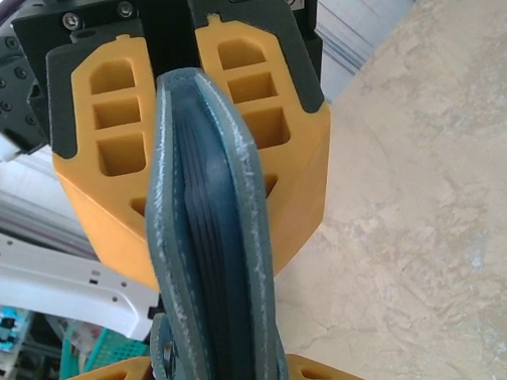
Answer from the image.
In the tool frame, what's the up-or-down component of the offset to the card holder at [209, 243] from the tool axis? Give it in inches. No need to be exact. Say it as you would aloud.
up two inches
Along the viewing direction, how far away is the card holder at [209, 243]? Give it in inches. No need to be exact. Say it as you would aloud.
two inches
